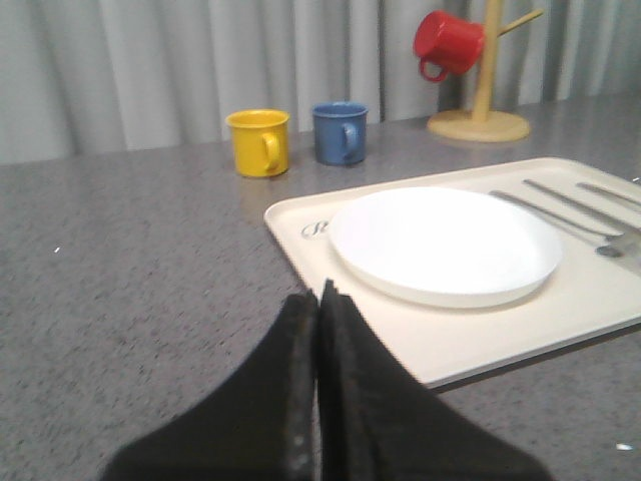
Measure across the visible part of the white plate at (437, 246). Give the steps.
Actual span ≈ 18.3 cm
Edges: (328, 229), (557, 264)
Apparent span = √((557 - 328)² + (264 - 229)²) = 232 px
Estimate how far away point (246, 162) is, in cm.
60.1
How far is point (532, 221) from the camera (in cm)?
43.1
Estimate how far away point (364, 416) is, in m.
0.069
